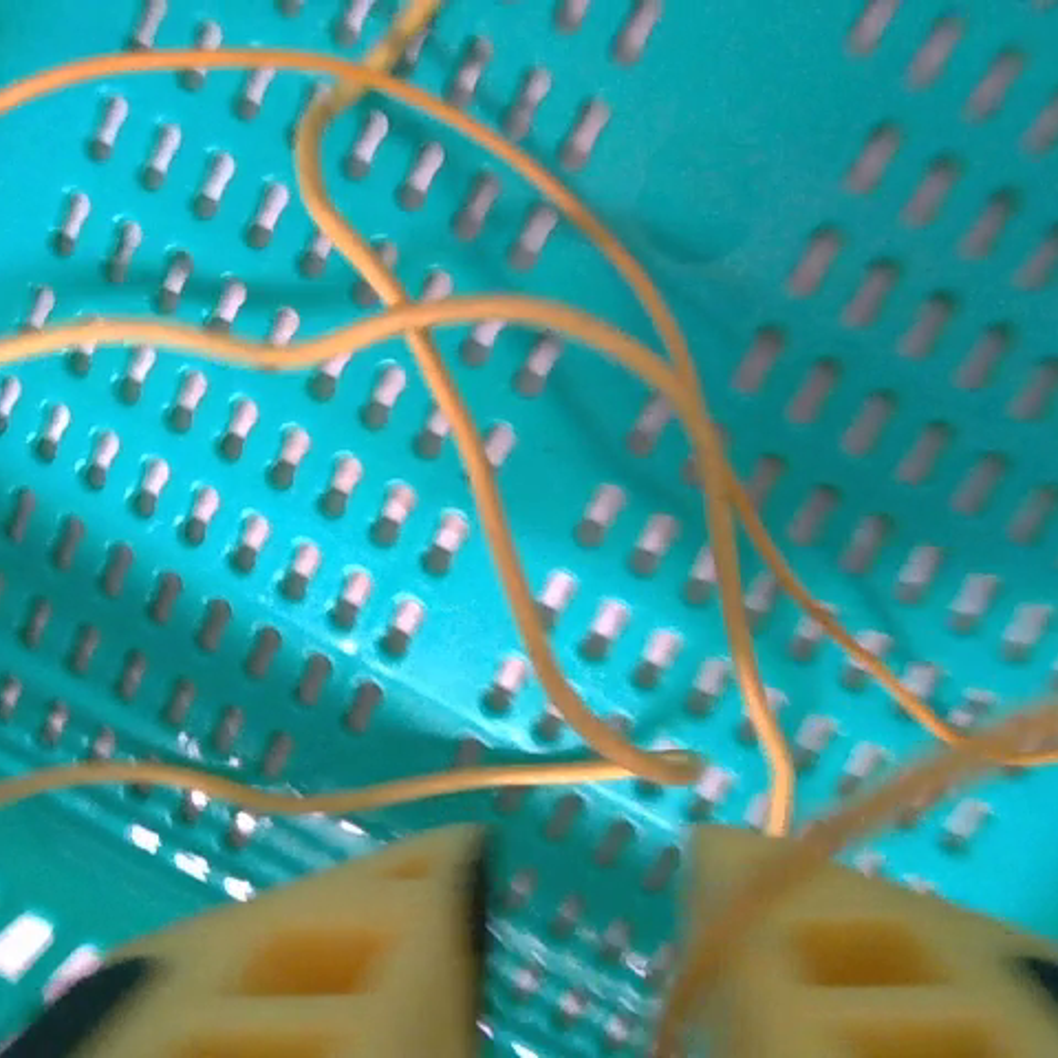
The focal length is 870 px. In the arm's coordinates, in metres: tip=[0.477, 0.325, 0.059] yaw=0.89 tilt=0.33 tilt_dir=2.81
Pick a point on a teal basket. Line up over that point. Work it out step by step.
Teal basket: pixel (966, 243)
Spot straight below the gripper: (613, 745)
Offset right in the picture: about 0.047 m
Offset up in the picture: about 0.071 m
Picture right, in the arm's axes = (cos(yaw), sin(yaw)) = (cos(0.89), sin(0.89)) = (0.629, 0.777)
Picture up, in the arm's axes = (-sin(yaw), cos(yaw)) = (-0.777, 0.629)
Move = offset right * picture right + offset up * picture up = 0.047 * (0.629, 0.777) + 0.071 * (-0.777, 0.629) = (-0.026, 0.081) m
Goal = tip + move = (0.477, 0.325) + (-0.026, 0.081) = (0.451, 0.406) m
Length of the move = sqrt((-0.026)^2 + 0.081^2) = 0.085 m
Lined up before moving (within 0.02 m)? 0.085 >= 0.02, so no
